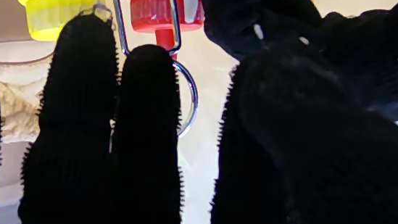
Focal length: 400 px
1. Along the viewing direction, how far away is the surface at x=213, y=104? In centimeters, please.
approximately 55.2 centimeters
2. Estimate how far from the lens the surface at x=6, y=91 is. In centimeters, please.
approximately 38.9 centimeters
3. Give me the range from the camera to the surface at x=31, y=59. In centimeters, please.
approximately 41.0 centimeters
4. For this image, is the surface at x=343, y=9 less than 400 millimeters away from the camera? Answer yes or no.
no
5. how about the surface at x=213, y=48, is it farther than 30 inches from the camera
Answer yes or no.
no
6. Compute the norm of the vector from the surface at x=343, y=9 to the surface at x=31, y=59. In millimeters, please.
approximately 524 millimeters
